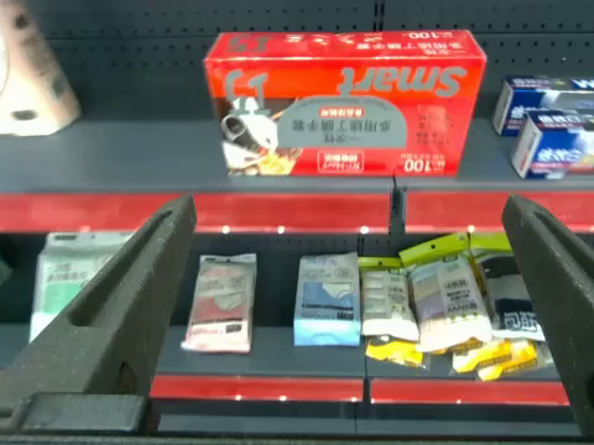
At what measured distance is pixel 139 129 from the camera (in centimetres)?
52.5

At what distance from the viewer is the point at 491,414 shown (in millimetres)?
939

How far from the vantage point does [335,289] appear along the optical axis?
770 mm

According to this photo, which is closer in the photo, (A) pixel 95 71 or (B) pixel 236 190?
(B) pixel 236 190

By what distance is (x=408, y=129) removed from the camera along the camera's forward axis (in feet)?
1.218

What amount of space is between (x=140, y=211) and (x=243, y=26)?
0.349 m

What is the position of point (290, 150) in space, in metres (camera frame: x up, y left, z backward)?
(0.071, 0.007, -0.396)

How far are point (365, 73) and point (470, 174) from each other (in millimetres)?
155

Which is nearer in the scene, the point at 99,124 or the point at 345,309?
the point at 99,124

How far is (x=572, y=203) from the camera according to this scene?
1.248 feet

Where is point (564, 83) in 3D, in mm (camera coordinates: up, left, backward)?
(155, -298, -436)

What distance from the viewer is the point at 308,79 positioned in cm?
34.5

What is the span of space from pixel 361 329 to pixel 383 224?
0.372 meters

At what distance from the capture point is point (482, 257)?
2.397ft

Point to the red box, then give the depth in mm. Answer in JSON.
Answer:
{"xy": [345, 103], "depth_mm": 357}

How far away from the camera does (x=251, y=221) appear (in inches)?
16.10

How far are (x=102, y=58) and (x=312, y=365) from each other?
622mm
